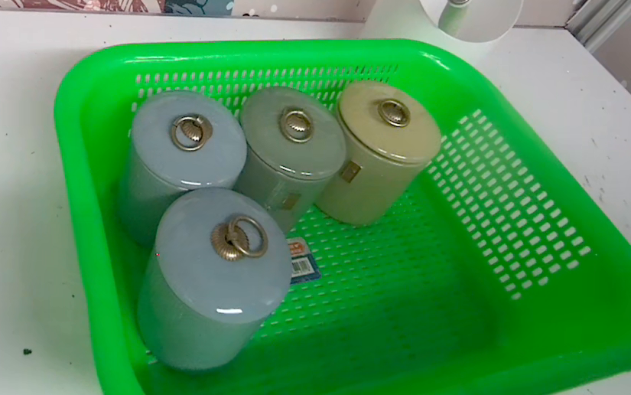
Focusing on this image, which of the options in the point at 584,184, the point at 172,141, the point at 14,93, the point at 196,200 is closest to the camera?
the point at 196,200

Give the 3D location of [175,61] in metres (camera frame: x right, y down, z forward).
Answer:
(-0.100, -0.092, 0.357)

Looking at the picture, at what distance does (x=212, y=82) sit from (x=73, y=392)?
22.3 centimetres

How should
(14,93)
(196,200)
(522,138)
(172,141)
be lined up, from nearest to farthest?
(196,200), (172,141), (14,93), (522,138)

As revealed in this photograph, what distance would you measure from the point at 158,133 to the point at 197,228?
7.7 cm

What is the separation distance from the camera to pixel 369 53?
1.499 feet

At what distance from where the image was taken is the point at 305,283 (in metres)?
0.42

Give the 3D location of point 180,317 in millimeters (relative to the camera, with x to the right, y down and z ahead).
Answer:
(-71, 59, 270)

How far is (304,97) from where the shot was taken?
0.39 m

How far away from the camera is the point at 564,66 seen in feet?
2.63

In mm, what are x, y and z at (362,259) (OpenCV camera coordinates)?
(31, 45, 458)

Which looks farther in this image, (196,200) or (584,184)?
(584,184)

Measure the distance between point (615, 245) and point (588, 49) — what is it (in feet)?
1.95

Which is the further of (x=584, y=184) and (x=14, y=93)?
(x=584, y=184)

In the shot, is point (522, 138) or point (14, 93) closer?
point (14, 93)

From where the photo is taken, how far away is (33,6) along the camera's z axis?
0.47 meters

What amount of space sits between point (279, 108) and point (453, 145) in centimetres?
18.9

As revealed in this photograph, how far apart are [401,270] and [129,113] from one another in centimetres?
25.3

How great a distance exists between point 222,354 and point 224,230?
74 millimetres

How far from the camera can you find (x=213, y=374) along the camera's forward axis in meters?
0.35

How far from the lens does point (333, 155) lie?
1.224ft

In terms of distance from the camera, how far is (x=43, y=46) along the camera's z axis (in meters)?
0.43

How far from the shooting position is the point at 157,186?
308mm
